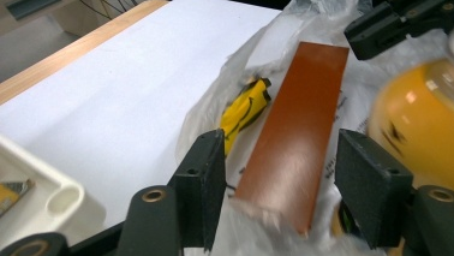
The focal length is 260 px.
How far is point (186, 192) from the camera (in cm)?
7.4
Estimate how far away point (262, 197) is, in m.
0.156
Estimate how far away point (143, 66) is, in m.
0.341
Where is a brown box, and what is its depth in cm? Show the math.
Position in the image: (297, 135)
Endpoints: (264, 127), (328, 141)
Size in pixels = √((328 − 264)² + (141 − 127)²) = 66 px
Actual size ≈ 4.6 cm
Depth = focal length × actual size / size in pixels = 260 × 4.6 / 66 = 18.1 cm
